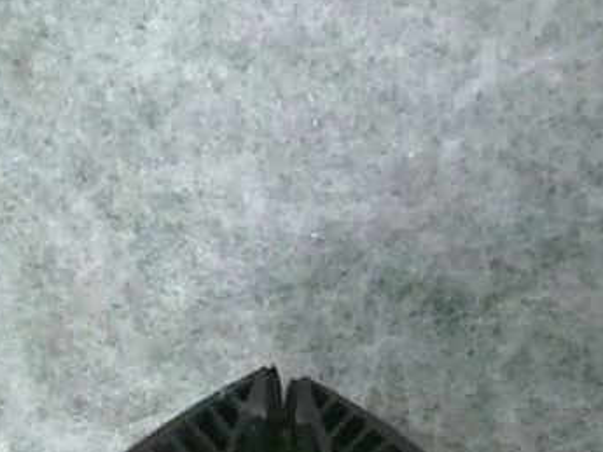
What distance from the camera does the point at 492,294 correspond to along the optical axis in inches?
5.25

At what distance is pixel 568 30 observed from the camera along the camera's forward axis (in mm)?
137

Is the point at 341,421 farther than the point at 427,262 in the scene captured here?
No

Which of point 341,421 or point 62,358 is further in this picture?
point 62,358

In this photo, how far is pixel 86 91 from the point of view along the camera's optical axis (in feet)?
0.484

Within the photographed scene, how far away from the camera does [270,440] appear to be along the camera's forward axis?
11.5cm

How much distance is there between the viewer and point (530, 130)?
136 mm

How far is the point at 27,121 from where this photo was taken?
0.148 metres

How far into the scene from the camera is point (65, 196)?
14.5 centimetres

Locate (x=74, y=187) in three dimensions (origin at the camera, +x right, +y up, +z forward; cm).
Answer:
(-4.1, 0.7, 14.5)

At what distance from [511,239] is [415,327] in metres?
0.022

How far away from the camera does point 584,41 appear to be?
13.7 cm

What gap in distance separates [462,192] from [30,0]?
0.284ft

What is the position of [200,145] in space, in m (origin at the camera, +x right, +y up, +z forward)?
(-0.018, 0.014, 0.144)

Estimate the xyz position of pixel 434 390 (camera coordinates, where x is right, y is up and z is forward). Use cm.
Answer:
(2.3, -2.8, 13.3)

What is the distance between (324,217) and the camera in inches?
5.47

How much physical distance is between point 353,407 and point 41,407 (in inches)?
2.39

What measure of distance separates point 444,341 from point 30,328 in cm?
7.4

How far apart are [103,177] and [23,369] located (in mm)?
37

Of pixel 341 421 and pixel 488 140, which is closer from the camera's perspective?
pixel 341 421

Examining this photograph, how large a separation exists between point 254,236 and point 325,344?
0.91 inches
